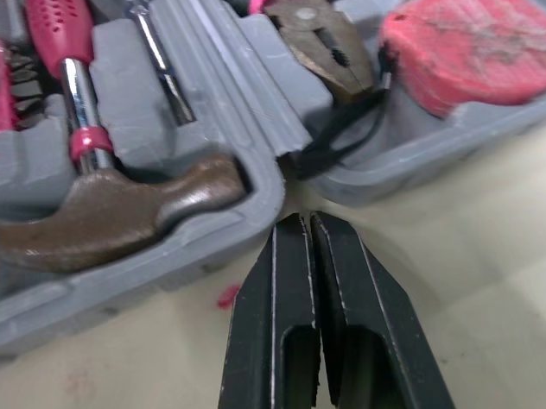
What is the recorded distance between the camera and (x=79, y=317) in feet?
0.261

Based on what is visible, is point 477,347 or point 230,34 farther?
point 230,34

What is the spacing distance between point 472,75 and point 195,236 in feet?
0.329

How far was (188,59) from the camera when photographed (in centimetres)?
11.9

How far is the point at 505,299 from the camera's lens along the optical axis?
9.3cm

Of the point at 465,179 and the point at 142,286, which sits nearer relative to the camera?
the point at 142,286

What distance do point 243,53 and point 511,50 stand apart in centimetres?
9.1

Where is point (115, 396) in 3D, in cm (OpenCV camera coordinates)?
(-4.1, 5.0, 8.6)

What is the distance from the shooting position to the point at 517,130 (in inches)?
4.11

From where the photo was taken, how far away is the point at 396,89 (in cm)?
11.5

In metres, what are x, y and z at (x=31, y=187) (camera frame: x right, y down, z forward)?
(-0.071, -0.005, 0.097)

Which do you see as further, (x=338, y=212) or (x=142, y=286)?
(x=338, y=212)

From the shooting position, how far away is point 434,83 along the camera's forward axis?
110mm

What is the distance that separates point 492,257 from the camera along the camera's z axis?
0.098 m

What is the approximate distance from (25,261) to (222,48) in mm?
89

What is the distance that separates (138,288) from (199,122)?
5.7 centimetres

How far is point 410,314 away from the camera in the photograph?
0.203ft

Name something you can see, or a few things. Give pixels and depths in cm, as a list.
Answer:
- hammer (110, 217): 8.8 cm
- cropped tape measure (464, 48): 11.2 cm
